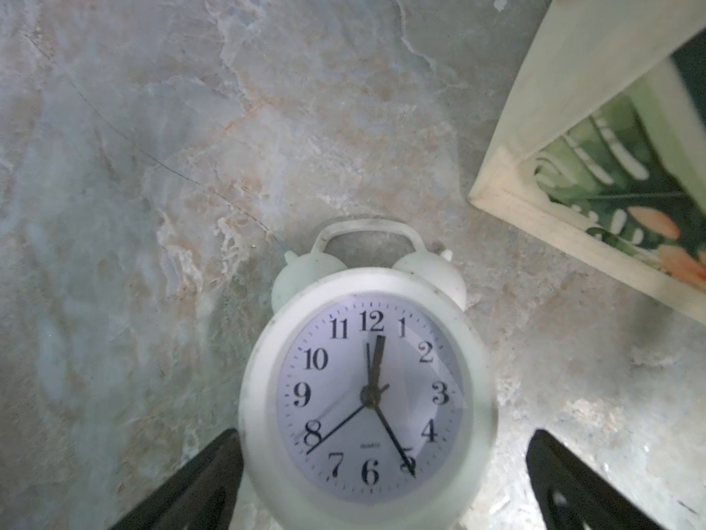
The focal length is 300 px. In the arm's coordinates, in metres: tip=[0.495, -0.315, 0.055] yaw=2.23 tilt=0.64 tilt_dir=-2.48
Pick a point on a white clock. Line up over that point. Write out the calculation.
White clock: at (369, 394)
Going straight down, the gripper lands at: (385, 435)
Gap right in the picture ≈ -0.004 m
Gap up in the picture ≈ 0.012 m
Picture right, in the arm's axes = (cos(yaw), sin(yaw)) = (cos(2.23), sin(2.23)) = (-0.612, 0.790)
Picture up, in the arm's axes = (-sin(yaw), cos(yaw)) = (-0.790, -0.612)
Move = gap right × picture right + gap up × picture up = -0.004 × (-0.612, 0.790) + 0.012 × (-0.790, -0.612) = (-0.007, -0.011) m
Goal = tip + move = (0.495, -0.315) + (-0.007, -0.011) = (0.488, -0.326) m
Length of the move = √((-0.007)² + (-0.011)²) = 0.013 m
Lined up already (within 0.02 m)? 0.013 < 0.02, so yes
